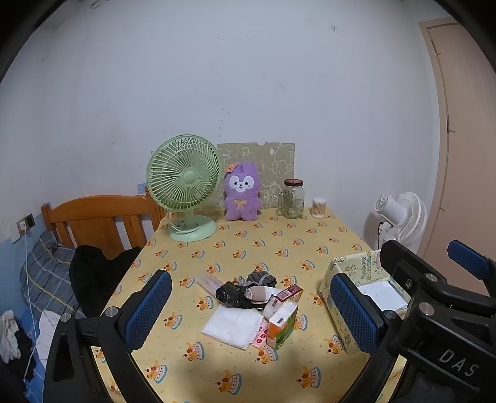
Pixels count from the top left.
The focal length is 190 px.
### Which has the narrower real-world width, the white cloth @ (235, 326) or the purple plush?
white cloth

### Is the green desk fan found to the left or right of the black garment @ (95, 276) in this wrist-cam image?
right

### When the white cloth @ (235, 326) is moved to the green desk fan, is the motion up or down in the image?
up

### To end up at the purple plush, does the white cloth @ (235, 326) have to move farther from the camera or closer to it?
farther

